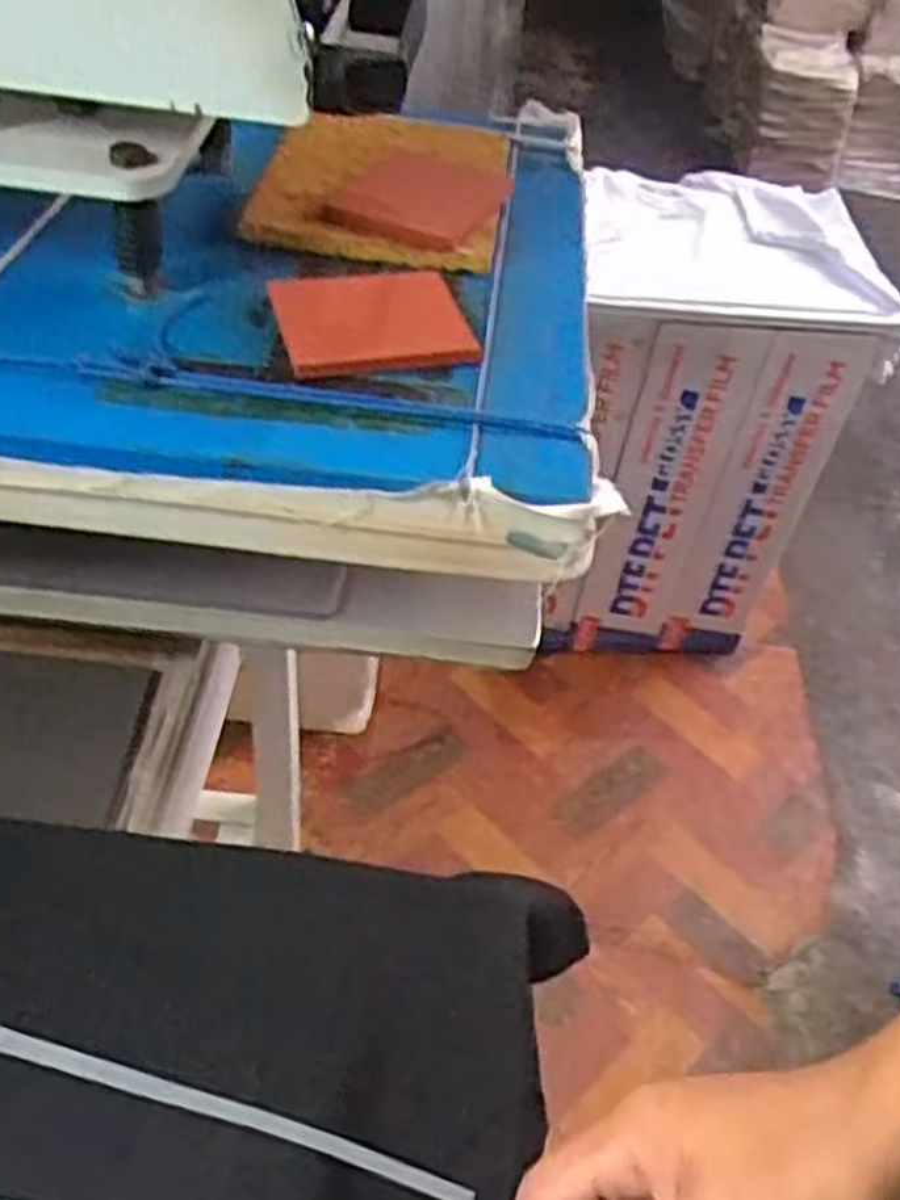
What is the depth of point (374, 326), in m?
0.50
